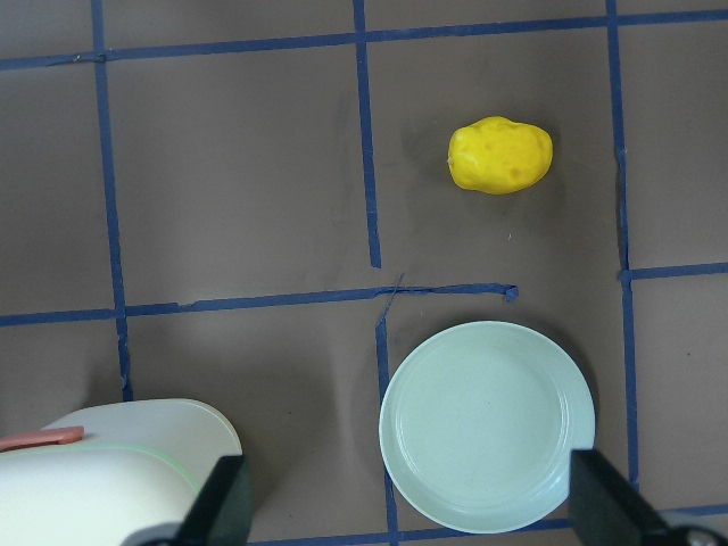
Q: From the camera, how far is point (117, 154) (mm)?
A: about 489 mm
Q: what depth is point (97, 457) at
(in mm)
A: about 337 mm
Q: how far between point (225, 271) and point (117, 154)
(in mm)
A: about 148 mm
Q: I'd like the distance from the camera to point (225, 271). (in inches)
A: about 19.6 in
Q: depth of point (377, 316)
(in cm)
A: about 50.1 cm
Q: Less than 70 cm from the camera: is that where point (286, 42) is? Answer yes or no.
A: yes
